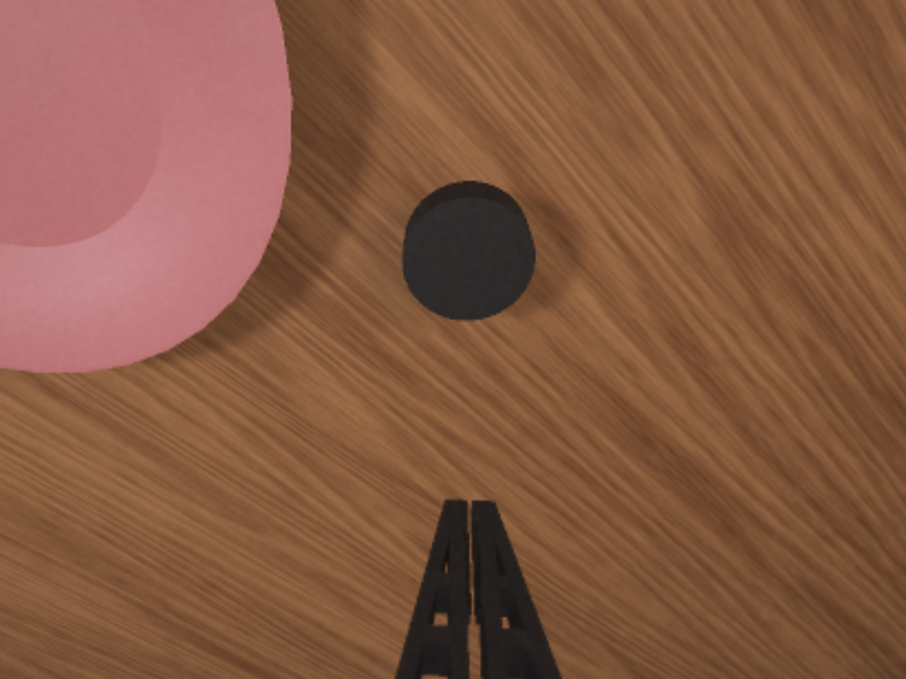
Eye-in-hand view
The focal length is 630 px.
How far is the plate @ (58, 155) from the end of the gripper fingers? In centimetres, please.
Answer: ~20.8 cm
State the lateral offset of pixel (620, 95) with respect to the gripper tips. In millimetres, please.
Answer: Right 54 mm
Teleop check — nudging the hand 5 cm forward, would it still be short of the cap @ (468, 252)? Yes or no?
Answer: Yes
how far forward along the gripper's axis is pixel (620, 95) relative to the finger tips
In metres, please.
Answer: ~0.142 m
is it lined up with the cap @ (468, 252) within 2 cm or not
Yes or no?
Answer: Yes
